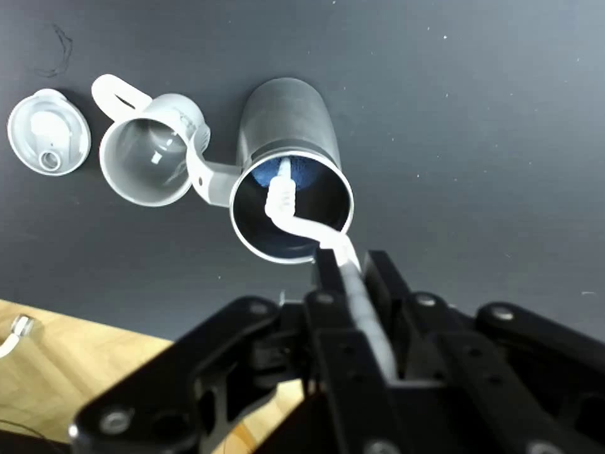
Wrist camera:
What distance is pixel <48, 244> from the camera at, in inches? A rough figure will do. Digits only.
22
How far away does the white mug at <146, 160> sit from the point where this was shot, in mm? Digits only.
457
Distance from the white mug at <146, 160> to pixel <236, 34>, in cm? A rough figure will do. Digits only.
16
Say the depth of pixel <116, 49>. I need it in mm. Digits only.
472
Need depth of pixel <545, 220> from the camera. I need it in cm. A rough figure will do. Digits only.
60
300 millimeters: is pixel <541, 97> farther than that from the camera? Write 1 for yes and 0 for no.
1
